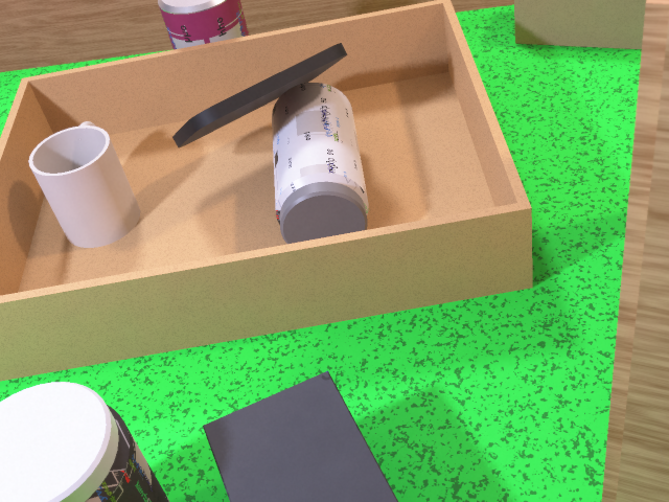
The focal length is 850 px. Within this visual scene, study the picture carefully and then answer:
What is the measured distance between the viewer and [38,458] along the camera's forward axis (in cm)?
41.6

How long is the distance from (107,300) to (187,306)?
0.053m

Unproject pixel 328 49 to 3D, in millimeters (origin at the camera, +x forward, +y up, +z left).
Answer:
(653, 154, 4)

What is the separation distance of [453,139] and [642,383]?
1.458 feet

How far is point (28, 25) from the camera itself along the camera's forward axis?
118.5cm

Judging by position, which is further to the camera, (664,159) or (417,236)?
(417,236)

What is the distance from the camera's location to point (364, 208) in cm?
62.5

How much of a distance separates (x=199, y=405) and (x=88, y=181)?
210 mm

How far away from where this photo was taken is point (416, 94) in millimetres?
796

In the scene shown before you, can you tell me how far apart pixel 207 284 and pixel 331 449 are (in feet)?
0.549

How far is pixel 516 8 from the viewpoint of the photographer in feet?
2.659

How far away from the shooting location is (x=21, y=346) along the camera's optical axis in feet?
1.970

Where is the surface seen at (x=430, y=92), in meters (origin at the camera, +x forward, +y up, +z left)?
(0.795, 0.148, -0.089)

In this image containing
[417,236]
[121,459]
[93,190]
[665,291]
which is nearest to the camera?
[665,291]

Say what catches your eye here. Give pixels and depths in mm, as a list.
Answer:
- tray (256,95): 632 mm
- jar (317,164): 626 mm
- mug (87,190): 674 mm

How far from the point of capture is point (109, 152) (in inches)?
26.76

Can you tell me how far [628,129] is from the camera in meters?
0.712

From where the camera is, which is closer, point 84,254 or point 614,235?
point 614,235
